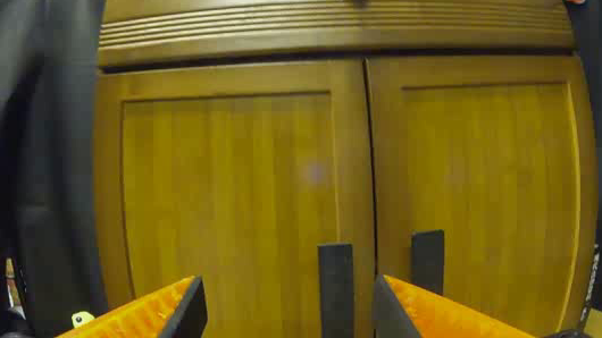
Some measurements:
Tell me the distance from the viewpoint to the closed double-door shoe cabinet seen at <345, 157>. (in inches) Somewhere near 12.6 inches.
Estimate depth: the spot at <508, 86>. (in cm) Close to 32.0 centimeters.
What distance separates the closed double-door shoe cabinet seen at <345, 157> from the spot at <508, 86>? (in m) Estimated: 0.190 meters.
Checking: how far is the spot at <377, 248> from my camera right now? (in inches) Its depth is about 12.6 inches.
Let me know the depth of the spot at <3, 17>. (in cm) Looks like 51.0 centimeters.
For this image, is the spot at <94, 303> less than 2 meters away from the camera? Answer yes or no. Yes
